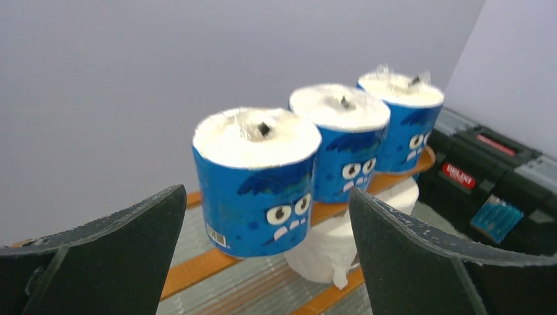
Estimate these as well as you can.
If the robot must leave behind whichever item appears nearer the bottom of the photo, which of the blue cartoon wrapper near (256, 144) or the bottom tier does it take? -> the blue cartoon wrapper
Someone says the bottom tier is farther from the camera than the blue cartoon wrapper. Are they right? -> yes
